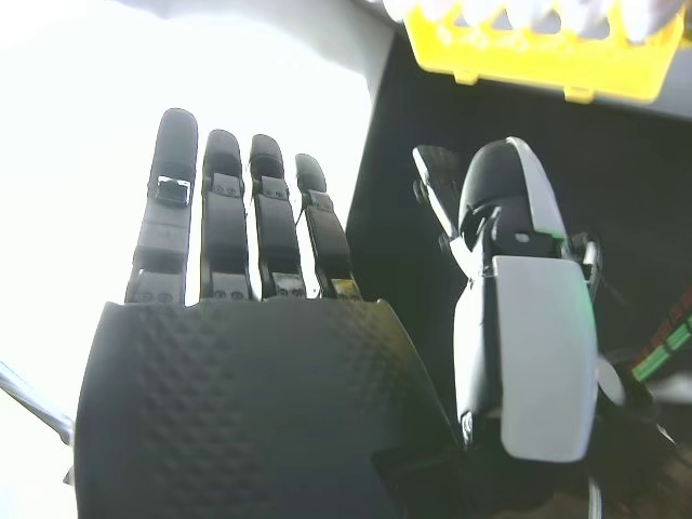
Estimate the distance from the camera to point (66, 383). Roughly is fine. Answer: 38 centimetres
Give me the range from the camera to point (323, 54). Roughly is fine. Answer: 53 centimetres
Relative to the camera, is point (338, 191) farther off than point (511, 35)? (yes/no) Answer: Yes
Of the two, point (593, 72) and point (639, 26), which one is farther back? Answer: Point (593, 72)
Estimate the real-world distance between point (280, 44) and point (338, 191). Roughly is fine. Answer: 24 centimetres
